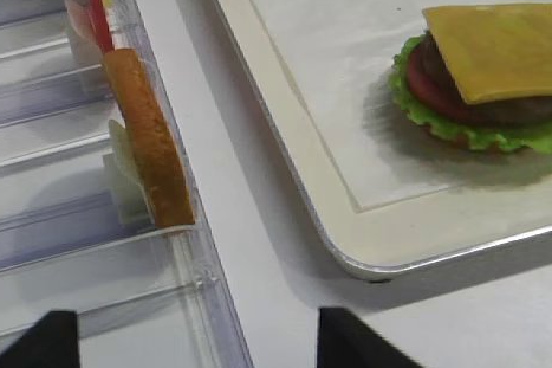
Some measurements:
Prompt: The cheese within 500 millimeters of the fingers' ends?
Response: Yes.

